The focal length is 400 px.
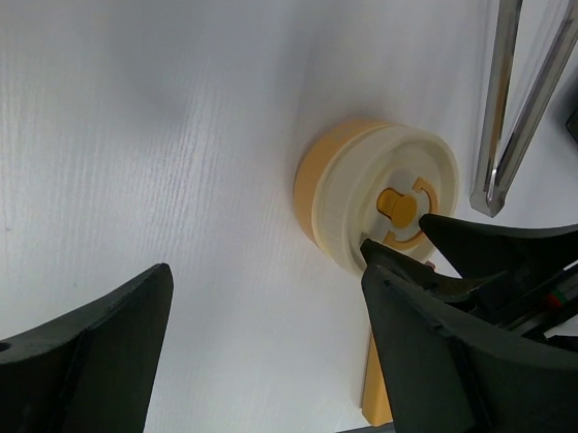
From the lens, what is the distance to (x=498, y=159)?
1.269ft

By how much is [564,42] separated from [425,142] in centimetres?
21.0

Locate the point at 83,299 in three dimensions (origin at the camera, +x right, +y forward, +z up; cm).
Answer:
(-14.8, 28.3, -6.0)

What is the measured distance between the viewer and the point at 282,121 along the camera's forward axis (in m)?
0.301

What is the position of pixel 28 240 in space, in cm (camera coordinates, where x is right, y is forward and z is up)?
(-16.9, 25.3, -1.5)

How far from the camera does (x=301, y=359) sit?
399mm

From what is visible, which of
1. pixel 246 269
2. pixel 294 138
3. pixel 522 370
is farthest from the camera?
pixel 246 269

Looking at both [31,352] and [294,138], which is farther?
[294,138]

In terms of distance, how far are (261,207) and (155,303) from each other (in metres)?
0.197

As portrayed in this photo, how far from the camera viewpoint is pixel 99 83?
0.240 meters

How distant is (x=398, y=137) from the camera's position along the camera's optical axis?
269 mm

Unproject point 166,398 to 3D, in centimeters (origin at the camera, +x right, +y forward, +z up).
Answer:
(-10.7, 34.6, -16.0)

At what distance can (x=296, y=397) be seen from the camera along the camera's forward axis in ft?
1.371

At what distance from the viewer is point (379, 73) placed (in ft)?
1.053

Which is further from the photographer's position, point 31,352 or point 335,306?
point 335,306

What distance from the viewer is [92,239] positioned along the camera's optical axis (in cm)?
27.1

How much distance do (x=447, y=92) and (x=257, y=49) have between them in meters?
0.179

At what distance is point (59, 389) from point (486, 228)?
0.248 metres

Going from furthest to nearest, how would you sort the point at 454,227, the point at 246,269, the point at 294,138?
the point at 246,269 → the point at 294,138 → the point at 454,227

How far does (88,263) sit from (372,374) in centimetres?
31.6

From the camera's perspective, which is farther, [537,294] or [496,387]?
[537,294]

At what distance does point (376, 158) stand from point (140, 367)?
201 millimetres

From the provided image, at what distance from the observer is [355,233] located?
10.97 inches
